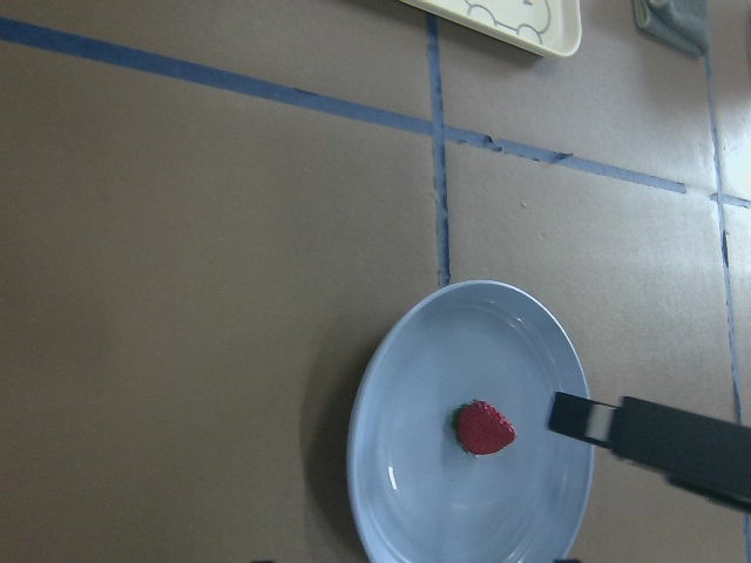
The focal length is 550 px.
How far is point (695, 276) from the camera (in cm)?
54.6
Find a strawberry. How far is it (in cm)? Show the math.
Pixel: (482, 427)
Edges: (470, 404), (494, 452)
Apparent size = √((494 − 470)² + (452 − 404)²) = 54 px
True size ≈ 3.3 cm
Distance from the camera = focal length × true size / apparent size = 550 × 3.3 / 54 = 33.6 cm
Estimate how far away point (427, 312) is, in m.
0.32
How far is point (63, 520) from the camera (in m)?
0.23
